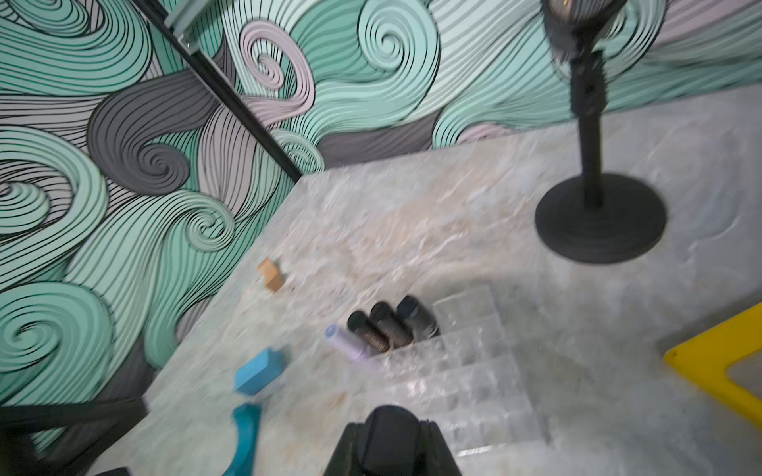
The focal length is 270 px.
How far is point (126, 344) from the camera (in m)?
0.504
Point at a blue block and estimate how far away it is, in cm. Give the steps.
Pixel: (266, 365)
Endpoints: (249, 361), (267, 383)
Apparent size = √((267 − 249)² + (383 − 361)²) = 28 px
True size ≈ 3.7 cm
Depth = focal length × true size / apparent size = 270 × 3.7 / 28 = 35.7 cm
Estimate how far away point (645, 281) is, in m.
0.220
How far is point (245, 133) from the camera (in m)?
0.698
